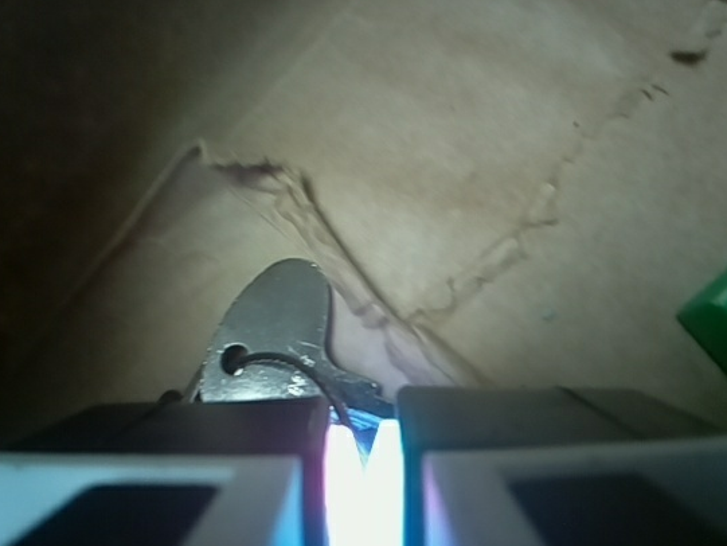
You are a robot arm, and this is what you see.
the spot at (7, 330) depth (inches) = 3.5
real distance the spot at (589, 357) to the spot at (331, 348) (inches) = 1.8
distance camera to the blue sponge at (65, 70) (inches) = Not in this picture.
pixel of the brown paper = (476, 143)
